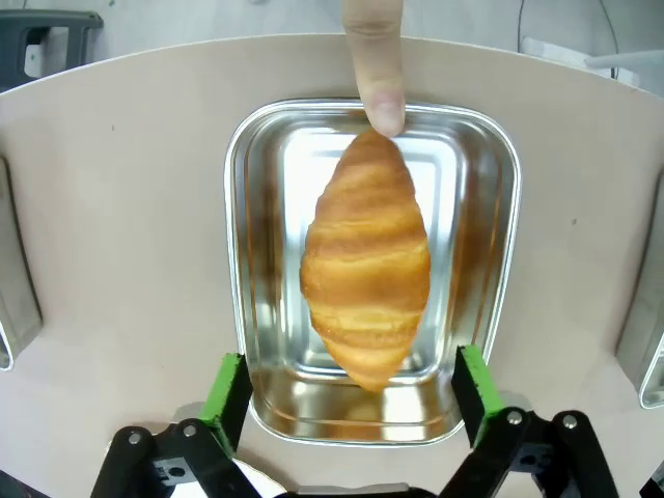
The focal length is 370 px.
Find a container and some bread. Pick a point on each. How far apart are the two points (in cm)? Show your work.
Container: at (240, 260), depth ≈ 16.9 cm
Bread: at (365, 274), depth ≈ 17.5 cm
Offset across the image ≈ 5.8 cm
Depth offset = 17.5 − 16.9 = 0.6 cm
Straight-line distance = √(offset across the image² + depth offset²) = √(5.8² + 0.6²) = 5.8 cm
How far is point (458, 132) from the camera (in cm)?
17.6
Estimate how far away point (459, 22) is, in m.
0.873
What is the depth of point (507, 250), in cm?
15.9
